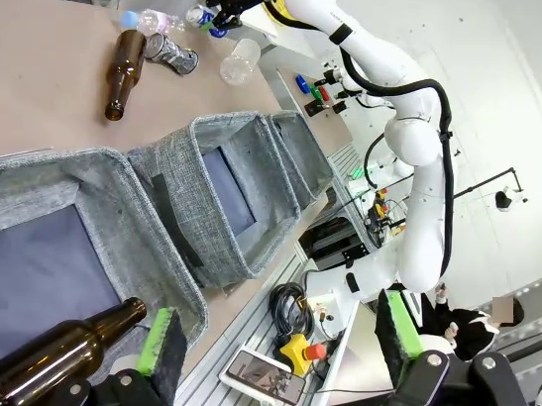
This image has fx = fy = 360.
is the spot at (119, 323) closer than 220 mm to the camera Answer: no
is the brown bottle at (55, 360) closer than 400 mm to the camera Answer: yes
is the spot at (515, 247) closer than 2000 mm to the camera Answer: no
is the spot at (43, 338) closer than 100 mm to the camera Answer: no
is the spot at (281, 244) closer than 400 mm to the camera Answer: no
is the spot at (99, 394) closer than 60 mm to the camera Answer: no
